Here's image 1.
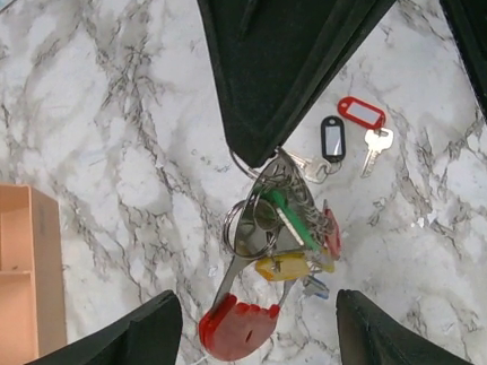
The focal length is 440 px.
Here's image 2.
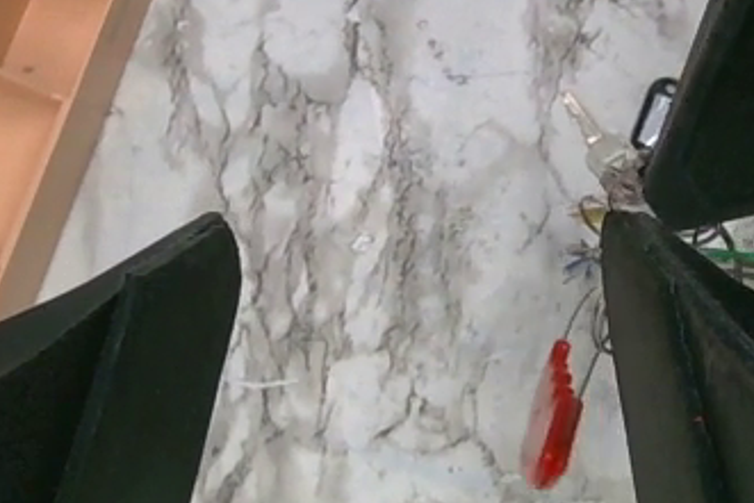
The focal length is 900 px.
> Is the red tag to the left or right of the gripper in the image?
right
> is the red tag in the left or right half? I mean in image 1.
right
